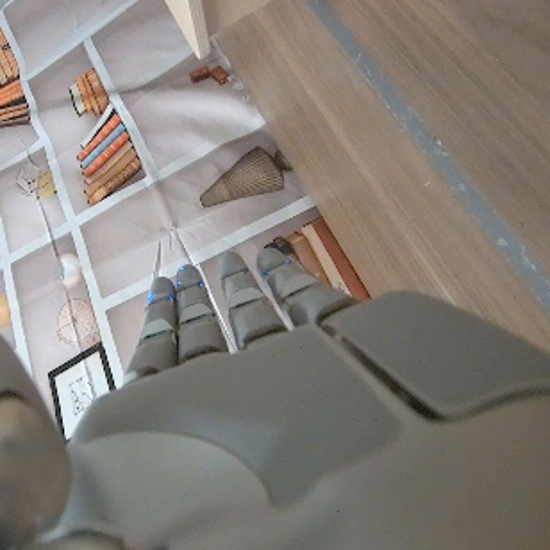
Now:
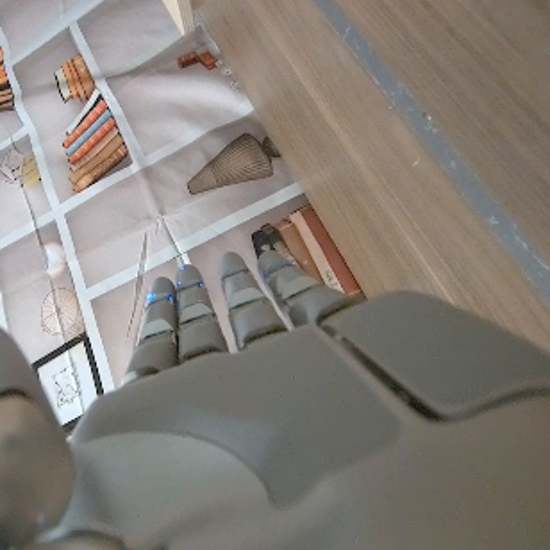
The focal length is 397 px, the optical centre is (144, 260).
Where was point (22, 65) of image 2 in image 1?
[37, 79]
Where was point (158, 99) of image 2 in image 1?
[171, 113]
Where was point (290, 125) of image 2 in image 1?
[302, 141]
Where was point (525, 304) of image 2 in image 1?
[535, 322]
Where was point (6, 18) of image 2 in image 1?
[21, 34]
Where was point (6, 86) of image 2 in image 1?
[21, 101]
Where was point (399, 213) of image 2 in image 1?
[410, 230]
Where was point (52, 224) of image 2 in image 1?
[68, 235]
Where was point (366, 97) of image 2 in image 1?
[378, 119]
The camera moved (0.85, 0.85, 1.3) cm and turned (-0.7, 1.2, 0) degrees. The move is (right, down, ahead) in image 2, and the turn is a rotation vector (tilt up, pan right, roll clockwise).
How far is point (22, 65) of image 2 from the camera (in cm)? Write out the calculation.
Match in image 1: (37, 79)
Lens distortion: small, but non-square pixels can throw off triangulation
Estimated depth ≈ 81.5 cm
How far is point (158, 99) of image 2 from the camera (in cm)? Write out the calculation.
Match in image 1: (171, 113)
Lens distortion: small, but non-square pixels can throw off triangulation
Estimated depth ≈ 66.4 cm
